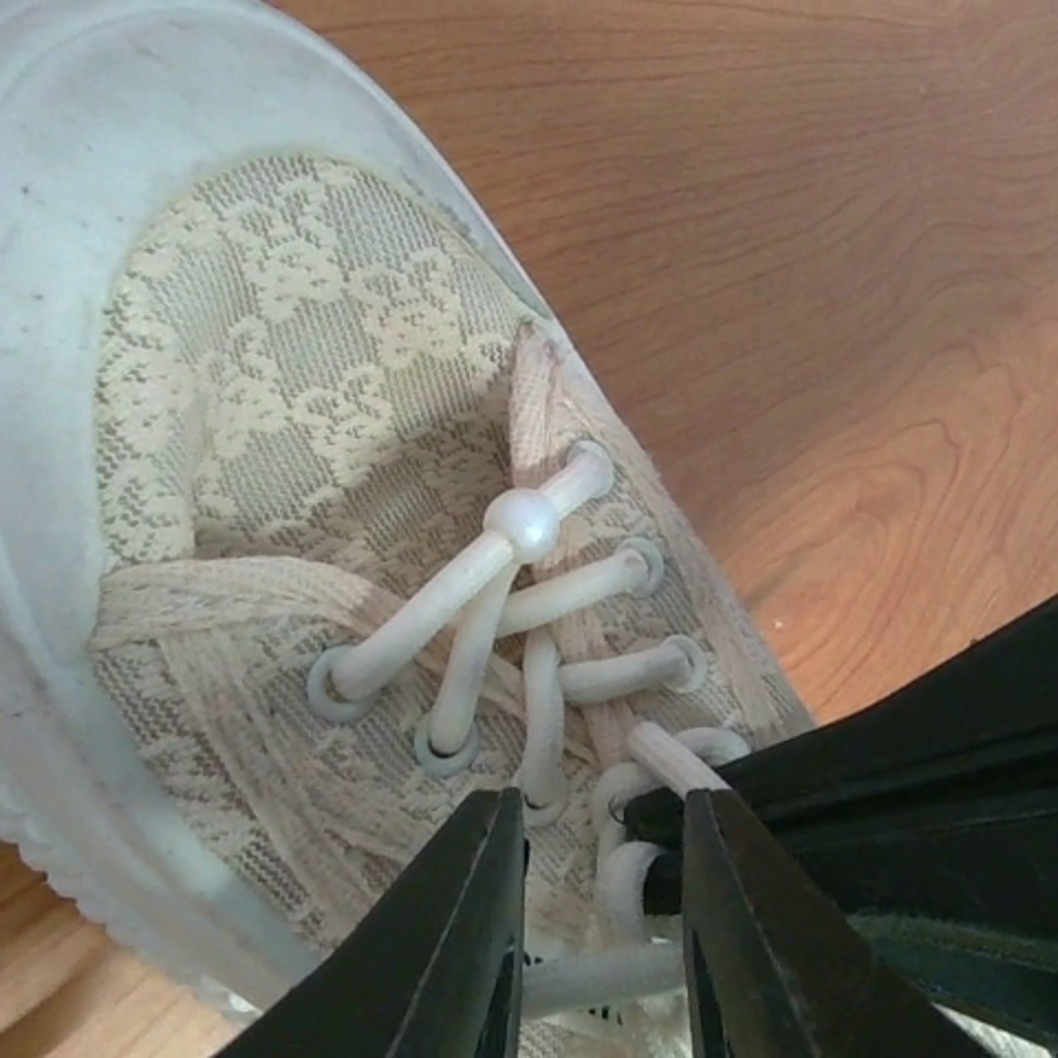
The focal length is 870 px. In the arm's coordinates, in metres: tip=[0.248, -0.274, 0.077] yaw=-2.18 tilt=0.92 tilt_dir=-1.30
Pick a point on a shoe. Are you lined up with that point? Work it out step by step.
Shoe: pixel (247, 583)
Going straight down, the gripper lands at: (516, 830)
Error right in the image ≈ -0.035 m
Error up in the image ≈ 0.028 m
Image right, in the arm's axes = (cos(yaw), sin(yaw)) = (cos(-2.18), sin(-2.18)) = (-0.572, -0.820)
Image up, in the arm's axes = (-sin(yaw), cos(yaw)) = (0.820, -0.572)
Move = error right * image right + error up * image up = -0.035 * (-0.572, -0.820) + 0.028 * (0.820, -0.572) = (0.043, 0.013) m
Goal = tip + move = (0.248, -0.274) + (0.043, 0.013) = (0.291, -0.261) m
Length of the move = sqrt(0.043^2 + 0.013^2) = 0.045 m
Lined up (within 0.02 m)? 0.045 >= 0.02, so no
